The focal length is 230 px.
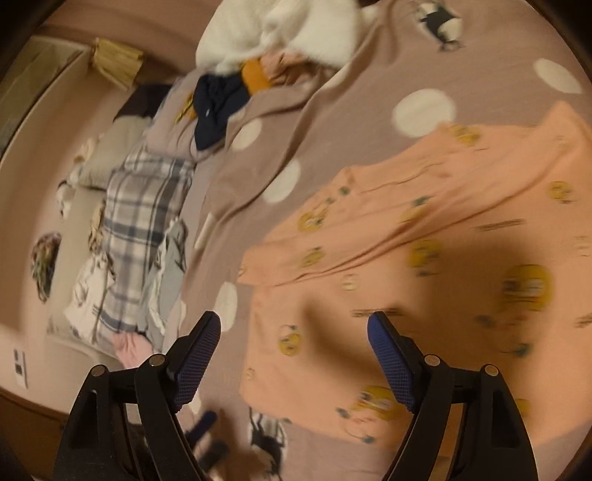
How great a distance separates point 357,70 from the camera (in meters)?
0.219

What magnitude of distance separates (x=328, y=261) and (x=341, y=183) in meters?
0.081

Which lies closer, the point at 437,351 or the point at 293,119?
the point at 437,351

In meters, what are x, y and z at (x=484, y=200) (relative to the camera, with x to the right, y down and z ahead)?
(0.129, -0.037, 0.113)

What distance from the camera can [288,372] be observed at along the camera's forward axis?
17.2 cm

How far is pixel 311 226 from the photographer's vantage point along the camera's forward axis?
0.223 meters

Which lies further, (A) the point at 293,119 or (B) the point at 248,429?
(A) the point at 293,119

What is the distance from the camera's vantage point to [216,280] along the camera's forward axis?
1.060 ft

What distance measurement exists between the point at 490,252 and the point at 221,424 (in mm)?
342

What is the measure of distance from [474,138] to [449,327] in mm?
140

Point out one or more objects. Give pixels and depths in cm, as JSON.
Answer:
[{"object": "garment", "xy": [425, 259], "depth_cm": 13.0}]

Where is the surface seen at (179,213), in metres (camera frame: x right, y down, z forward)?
(-0.346, -0.121, 0.609)

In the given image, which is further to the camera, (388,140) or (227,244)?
(227,244)

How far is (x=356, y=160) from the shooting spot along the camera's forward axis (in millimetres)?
208

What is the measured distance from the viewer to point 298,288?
0.650 ft

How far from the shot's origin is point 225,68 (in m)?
0.350

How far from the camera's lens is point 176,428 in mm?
42

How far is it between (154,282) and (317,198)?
0.510m
